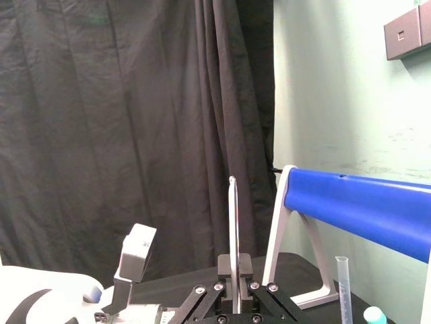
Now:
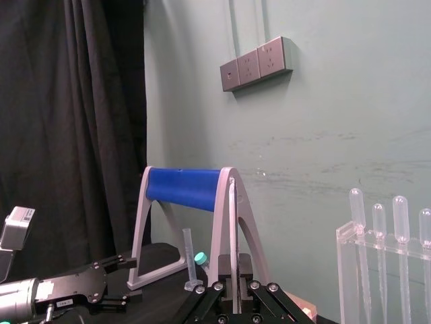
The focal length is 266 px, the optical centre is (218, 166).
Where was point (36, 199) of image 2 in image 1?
[168, 187]
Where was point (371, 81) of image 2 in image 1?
out of view
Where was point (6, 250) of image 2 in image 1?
[125, 279]
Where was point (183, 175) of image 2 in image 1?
[349, 186]
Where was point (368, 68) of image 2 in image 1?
out of view
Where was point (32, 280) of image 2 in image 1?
[157, 305]
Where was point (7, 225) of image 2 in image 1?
[123, 253]
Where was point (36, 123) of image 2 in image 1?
[168, 115]
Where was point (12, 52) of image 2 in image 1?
[151, 48]
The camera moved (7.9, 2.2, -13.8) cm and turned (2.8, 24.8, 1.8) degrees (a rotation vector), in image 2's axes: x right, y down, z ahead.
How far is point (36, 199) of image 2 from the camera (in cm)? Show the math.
Match in image 1: (168, 187)
Lens distortion: small
Corrected for the turn = (168, 187) rotated by (-2.8, -24.8, -1.8) degrees = (29, 210)
Parallax in y = 210 − 199 = 11 px
Pixels from centre = 210 − 166 = 44 px
Depth = (focal length × move down − pixels from centre × move ahead) ÷ parallax = (266 × 2.2 − 44 × (-13.8)) ÷ 11 = (585.2 − (-607.2)) ÷ 11 = 1192.4 ÷ 11 = 108.4 cm
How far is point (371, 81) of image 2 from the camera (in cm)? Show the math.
Match in image 1: out of view, so can't triangulate
Depth by eye ≈ 58.0 cm
